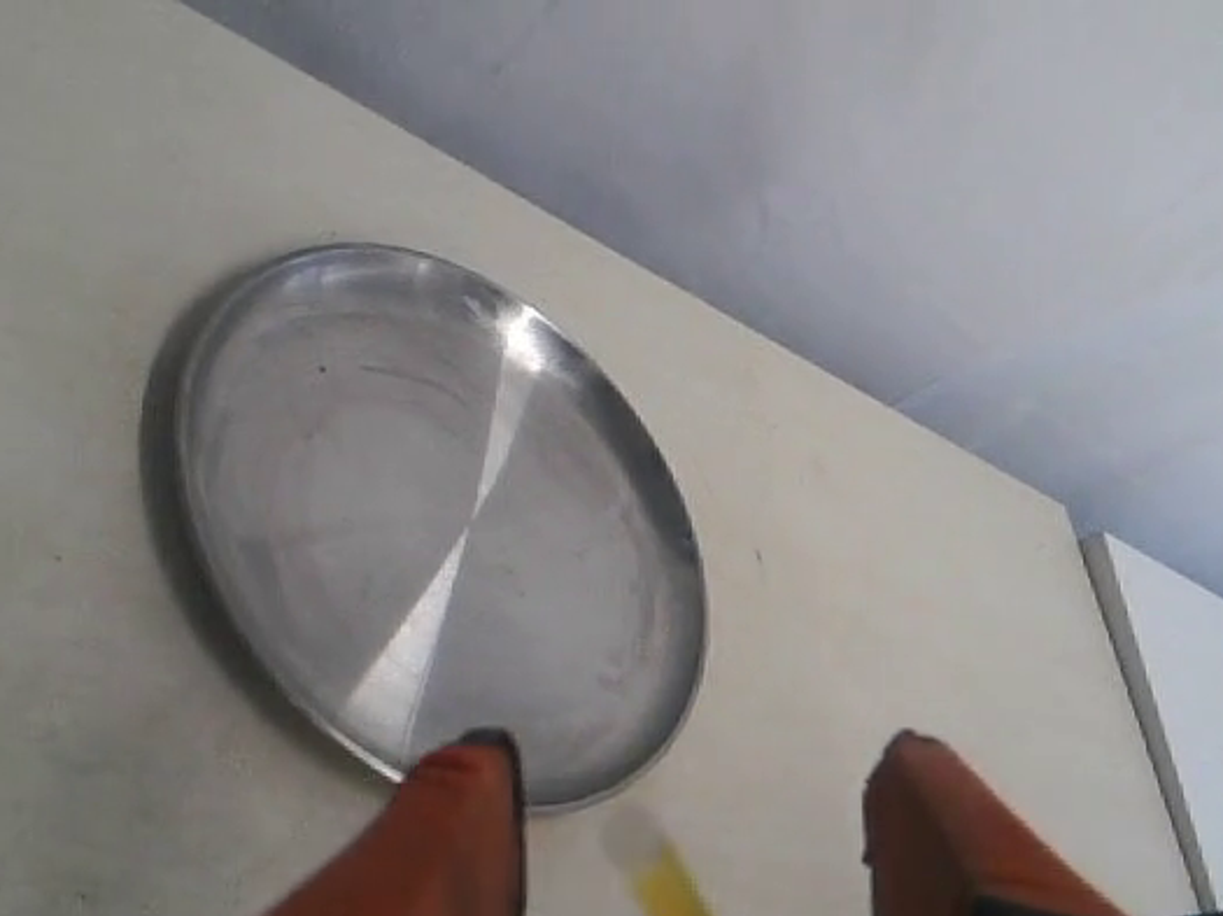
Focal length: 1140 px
narrower than 0.16m, the plate? (yes/no)
No.
